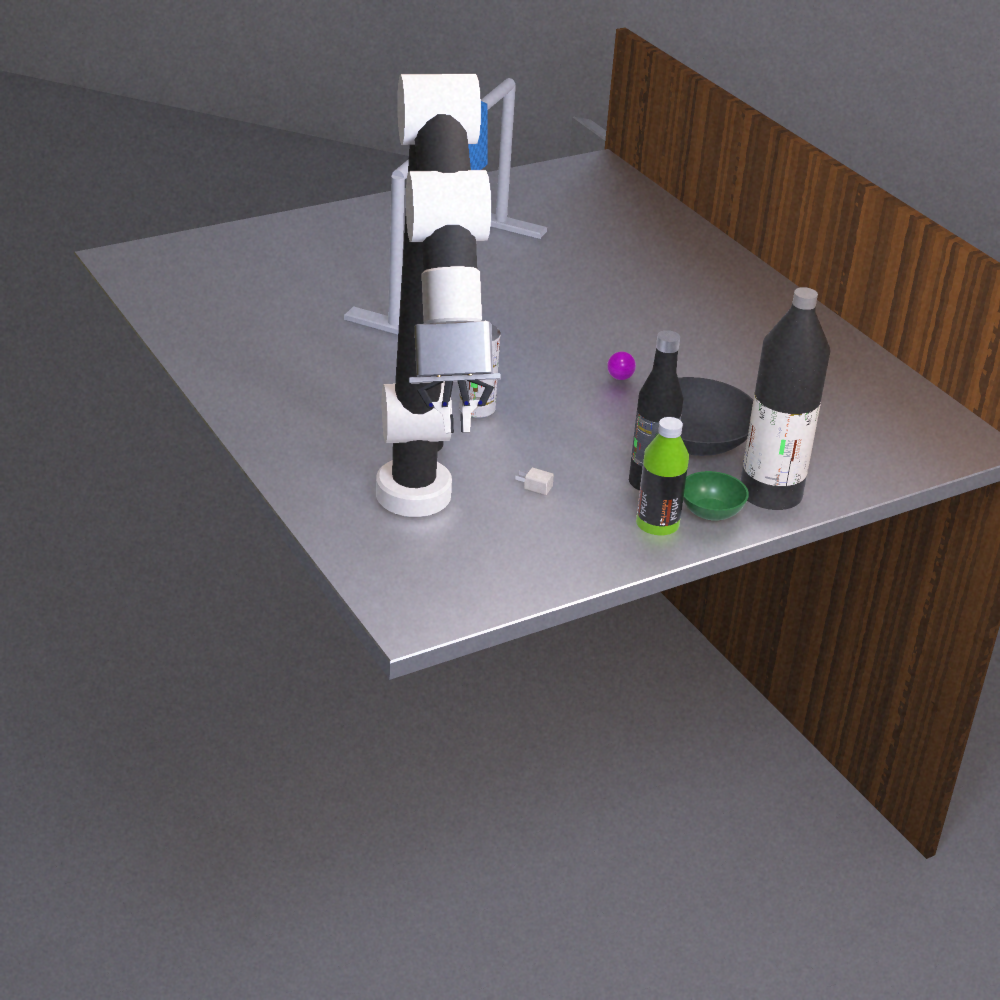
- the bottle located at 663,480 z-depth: 2.3 metres
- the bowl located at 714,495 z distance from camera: 2.4 metres
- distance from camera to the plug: 2.4 metres
